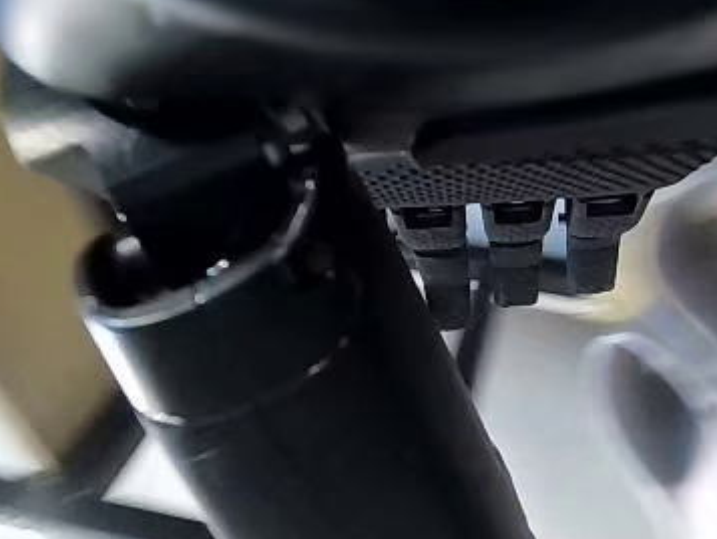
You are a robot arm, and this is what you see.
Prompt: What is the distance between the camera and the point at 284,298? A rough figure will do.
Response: Estimated at 6 cm.

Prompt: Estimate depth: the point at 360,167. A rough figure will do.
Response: The camera is 7 cm from the point at 360,167.

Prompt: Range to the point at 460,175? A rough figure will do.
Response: Close to 7 cm.

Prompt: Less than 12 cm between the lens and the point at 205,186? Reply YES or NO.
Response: YES

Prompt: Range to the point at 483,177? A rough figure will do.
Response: I'd say 8 cm.

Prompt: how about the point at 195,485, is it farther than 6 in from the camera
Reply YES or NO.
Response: NO

